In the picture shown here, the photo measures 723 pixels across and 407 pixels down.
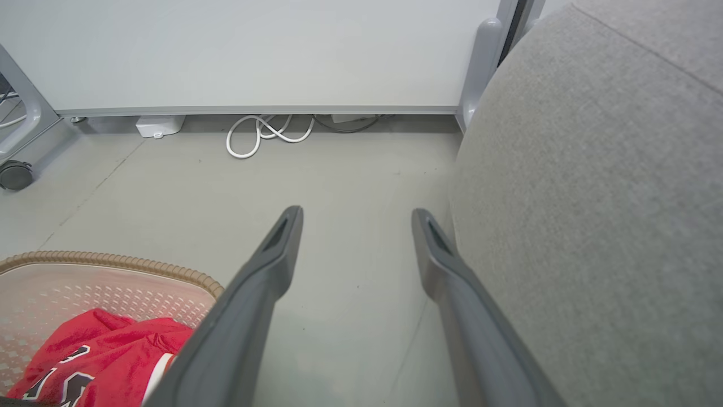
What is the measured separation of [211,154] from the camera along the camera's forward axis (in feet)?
2.000

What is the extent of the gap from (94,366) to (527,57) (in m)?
0.456

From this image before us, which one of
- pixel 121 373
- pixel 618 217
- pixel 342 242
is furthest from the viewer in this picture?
pixel 342 242

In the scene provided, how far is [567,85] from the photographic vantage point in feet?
0.519

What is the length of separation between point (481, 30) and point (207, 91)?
54.1cm

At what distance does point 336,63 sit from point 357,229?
12.37 inches

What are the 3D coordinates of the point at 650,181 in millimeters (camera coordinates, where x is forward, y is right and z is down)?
(103, 114, -8)

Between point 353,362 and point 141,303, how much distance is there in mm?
256

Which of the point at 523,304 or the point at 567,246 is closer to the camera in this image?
the point at 567,246

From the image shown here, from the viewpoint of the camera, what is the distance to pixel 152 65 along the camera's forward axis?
20.78 inches

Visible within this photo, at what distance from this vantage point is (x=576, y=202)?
0.133m

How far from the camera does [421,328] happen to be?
0.364m

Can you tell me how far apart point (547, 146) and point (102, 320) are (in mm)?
463

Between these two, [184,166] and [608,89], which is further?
[184,166]

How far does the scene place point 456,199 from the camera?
31.3cm

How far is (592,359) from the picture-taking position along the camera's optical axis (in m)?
0.109

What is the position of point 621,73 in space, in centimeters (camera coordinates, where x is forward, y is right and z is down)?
(13.1, 13.1, -6.4)

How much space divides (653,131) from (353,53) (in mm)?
484

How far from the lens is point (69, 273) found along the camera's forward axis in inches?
10.66

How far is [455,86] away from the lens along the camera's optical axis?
54.6 centimetres

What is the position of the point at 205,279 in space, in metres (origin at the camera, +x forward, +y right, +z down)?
(0.241, -0.136, 0.069)

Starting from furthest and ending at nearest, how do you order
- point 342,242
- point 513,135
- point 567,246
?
point 342,242, point 513,135, point 567,246

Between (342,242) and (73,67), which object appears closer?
(342,242)
